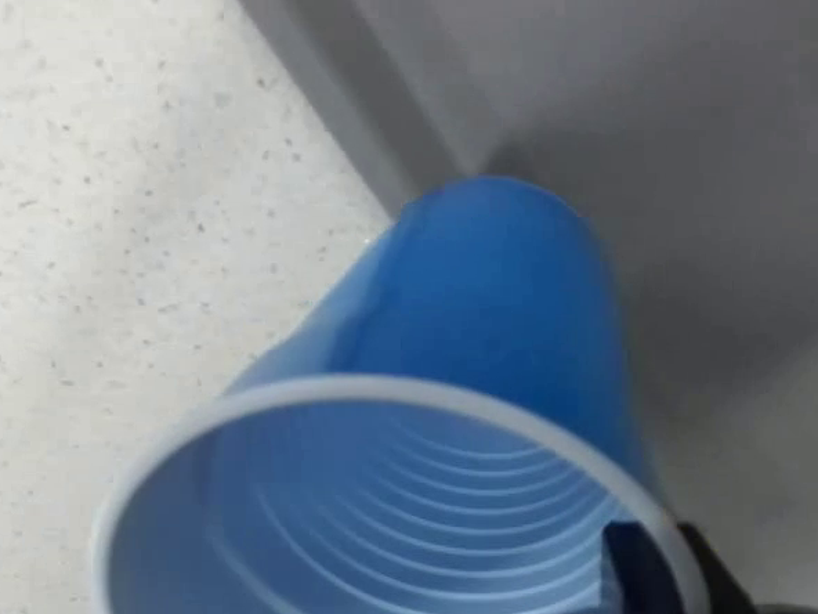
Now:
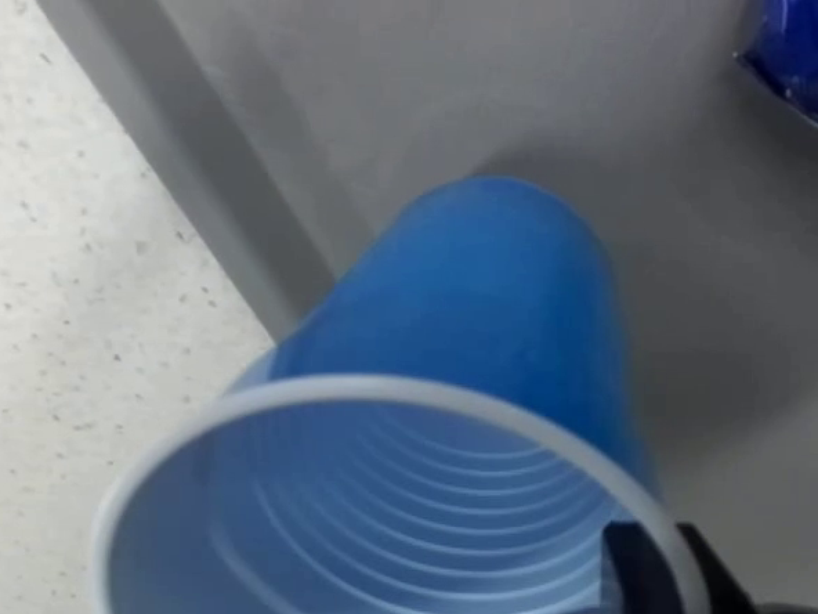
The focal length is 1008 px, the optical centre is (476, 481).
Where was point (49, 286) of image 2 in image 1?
[126, 153]
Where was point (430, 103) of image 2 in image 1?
out of view
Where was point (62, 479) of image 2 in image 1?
[149, 368]
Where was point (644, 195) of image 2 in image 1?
out of view
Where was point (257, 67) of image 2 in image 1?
out of view
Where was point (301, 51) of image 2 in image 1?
out of view
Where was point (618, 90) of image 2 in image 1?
out of view
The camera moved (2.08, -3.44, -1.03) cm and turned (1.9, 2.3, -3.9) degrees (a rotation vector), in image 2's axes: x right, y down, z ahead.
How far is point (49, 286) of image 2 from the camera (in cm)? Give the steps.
Match in image 1: (126, 153)
Lens distortion: small
Without the rotation = (126, 153) rotated by (-1.9, -2.3, 3.9) degrees = (106, 161)
Shift in y = 161 - 286 = -125 px
Pixels from centre = 161 - 481 = -320 px
Depth = (focal length * move down - pixels from centre * move ahead) / shift = (1008 * (-3.44) - (-320) * (-1.03)) / (-125) = (-3467.52 - 329.6) / (-125) = -3797.12 / (-125) = 30.4 cm
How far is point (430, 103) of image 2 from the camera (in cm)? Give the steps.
Match in image 1: out of view, so can't triangulate
Estimated depth ≈ 25.5 cm
